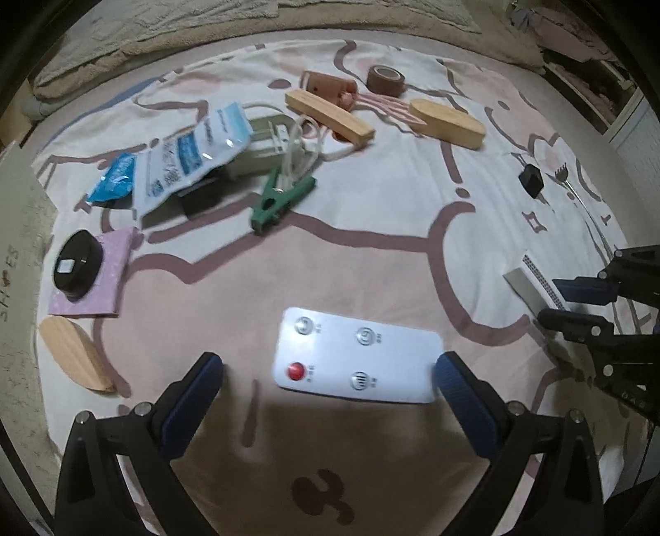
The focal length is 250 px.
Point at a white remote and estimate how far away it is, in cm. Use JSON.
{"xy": [326, 354], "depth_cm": 11.3}
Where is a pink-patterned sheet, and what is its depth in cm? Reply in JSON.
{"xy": [408, 231], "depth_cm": 15.2}
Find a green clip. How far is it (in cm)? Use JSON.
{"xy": [276, 201], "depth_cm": 14.0}
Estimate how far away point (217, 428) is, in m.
0.103
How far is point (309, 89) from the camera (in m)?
0.188
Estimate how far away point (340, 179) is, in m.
0.164
